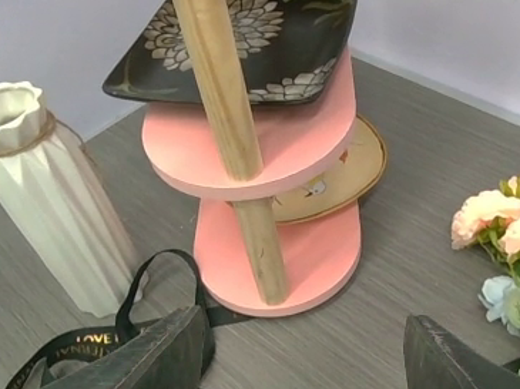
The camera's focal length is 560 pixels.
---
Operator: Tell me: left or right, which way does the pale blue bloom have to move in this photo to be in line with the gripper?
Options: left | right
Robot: left
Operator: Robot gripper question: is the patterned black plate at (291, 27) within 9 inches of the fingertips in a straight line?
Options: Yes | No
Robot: No
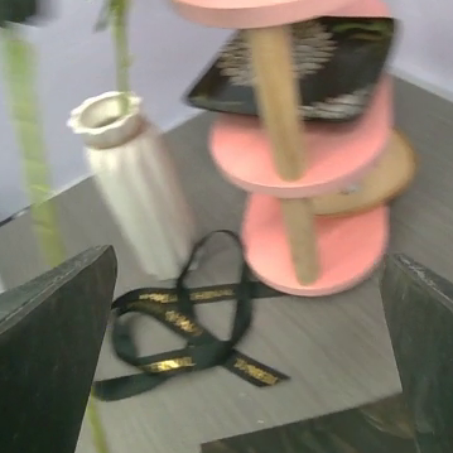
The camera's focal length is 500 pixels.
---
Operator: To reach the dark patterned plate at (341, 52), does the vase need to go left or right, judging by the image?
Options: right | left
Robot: right
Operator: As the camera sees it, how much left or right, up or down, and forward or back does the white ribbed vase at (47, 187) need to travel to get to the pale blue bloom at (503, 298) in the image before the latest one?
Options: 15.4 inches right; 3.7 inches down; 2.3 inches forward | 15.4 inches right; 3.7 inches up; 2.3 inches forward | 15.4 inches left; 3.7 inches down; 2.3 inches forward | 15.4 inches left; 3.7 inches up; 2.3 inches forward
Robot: 15.4 inches right; 3.7 inches down; 2.3 inches forward
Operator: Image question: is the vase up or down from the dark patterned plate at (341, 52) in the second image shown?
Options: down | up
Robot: down
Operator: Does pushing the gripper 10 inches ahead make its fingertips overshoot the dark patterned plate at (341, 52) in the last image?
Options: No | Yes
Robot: No
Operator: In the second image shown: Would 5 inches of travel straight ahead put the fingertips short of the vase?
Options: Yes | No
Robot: Yes
